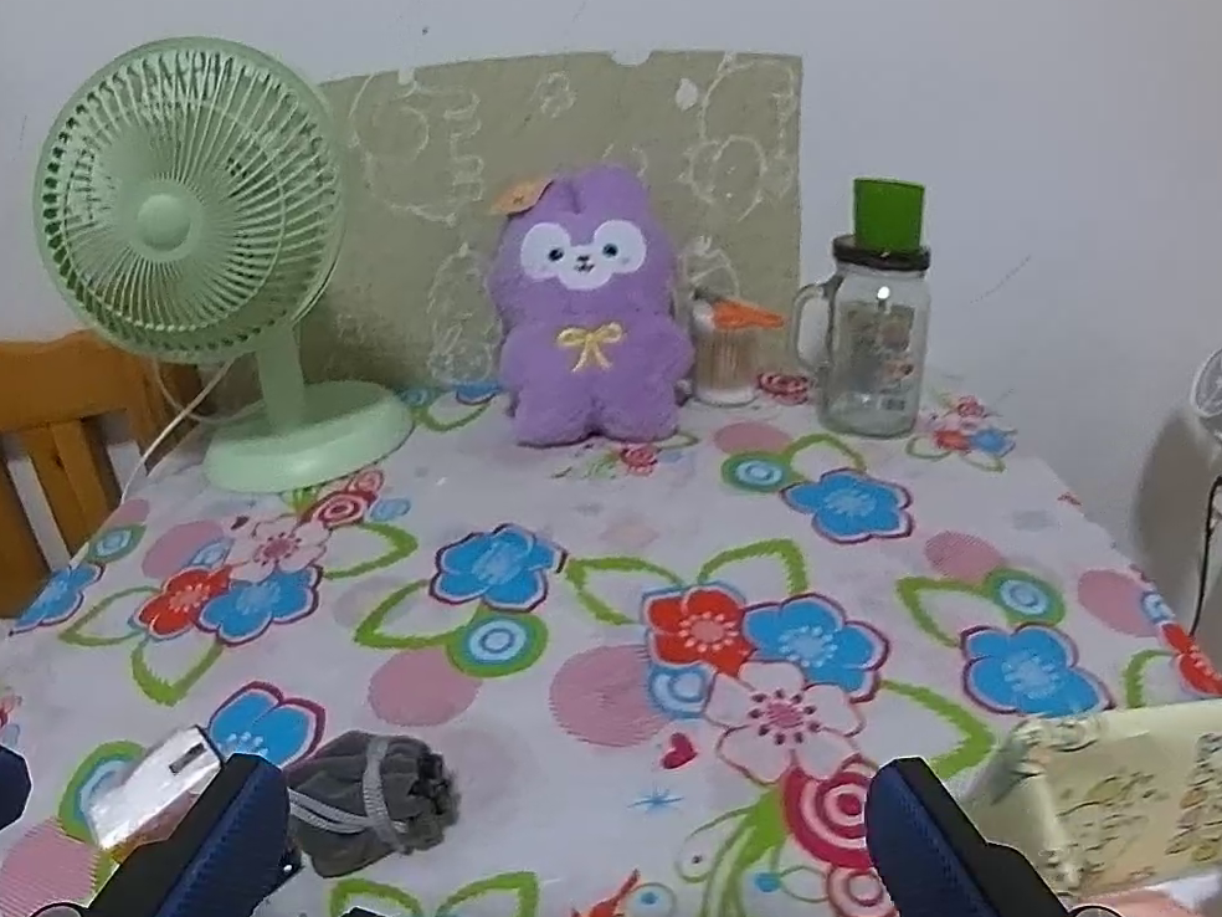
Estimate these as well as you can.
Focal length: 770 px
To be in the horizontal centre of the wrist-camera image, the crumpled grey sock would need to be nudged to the right.
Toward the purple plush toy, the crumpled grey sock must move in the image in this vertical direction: up.
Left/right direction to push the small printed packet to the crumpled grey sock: right.
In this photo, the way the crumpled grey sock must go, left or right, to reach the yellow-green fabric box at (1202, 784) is right.
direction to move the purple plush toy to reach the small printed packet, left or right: left
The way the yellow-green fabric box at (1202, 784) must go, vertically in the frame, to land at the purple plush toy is up.
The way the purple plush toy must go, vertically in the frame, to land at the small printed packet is down.
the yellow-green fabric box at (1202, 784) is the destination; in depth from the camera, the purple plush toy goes closer
